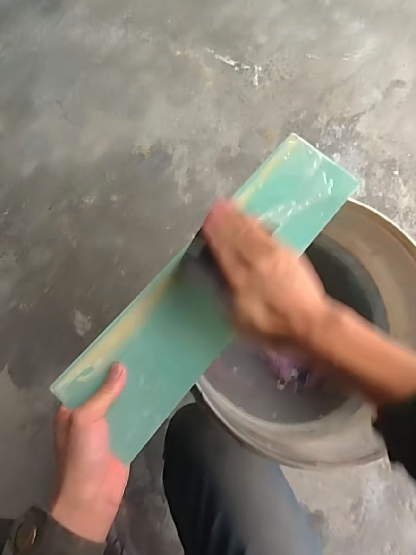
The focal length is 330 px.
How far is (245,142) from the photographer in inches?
31.53

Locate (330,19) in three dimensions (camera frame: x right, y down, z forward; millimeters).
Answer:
(330, -702, 864)

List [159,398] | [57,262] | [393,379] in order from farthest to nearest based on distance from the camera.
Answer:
1. [57,262]
2. [159,398]
3. [393,379]

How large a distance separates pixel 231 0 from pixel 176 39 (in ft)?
0.650

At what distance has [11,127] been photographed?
0.748 metres

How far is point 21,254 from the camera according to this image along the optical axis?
0.713 meters

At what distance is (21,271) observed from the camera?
70.8 cm

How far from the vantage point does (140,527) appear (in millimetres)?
641

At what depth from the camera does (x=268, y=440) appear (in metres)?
0.388

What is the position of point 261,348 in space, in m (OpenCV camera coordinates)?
(0.076, 0.101, 0.507)

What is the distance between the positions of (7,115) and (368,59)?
3.078 ft

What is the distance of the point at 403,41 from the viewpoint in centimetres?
87.9

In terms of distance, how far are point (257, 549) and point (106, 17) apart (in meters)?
1.113

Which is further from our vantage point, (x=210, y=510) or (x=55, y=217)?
(x=55, y=217)

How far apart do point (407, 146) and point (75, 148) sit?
81.2 cm

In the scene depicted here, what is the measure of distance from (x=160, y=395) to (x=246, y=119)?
713 millimetres

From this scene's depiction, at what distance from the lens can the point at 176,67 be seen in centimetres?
81.1

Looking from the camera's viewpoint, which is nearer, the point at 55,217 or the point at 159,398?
the point at 159,398

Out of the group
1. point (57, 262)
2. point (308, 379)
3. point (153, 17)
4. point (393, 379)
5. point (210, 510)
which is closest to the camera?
point (393, 379)

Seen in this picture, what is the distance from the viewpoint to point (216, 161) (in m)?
0.786

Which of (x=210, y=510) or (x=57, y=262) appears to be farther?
(x=57, y=262)

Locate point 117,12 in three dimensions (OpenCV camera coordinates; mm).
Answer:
(-243, -709, 805)

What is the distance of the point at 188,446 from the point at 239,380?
111 mm
